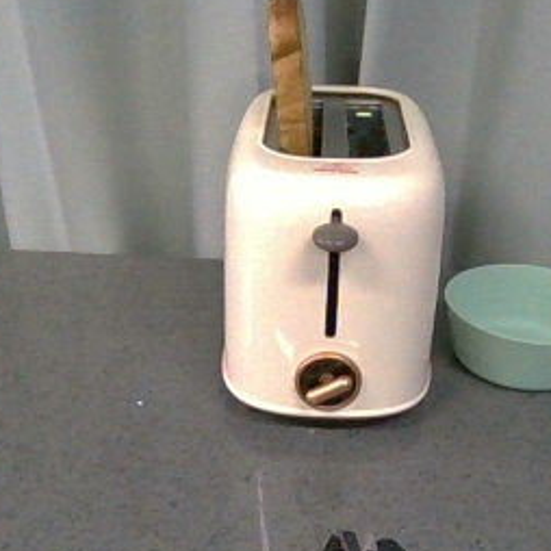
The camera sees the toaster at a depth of 452mm.
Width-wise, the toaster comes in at 122mm.
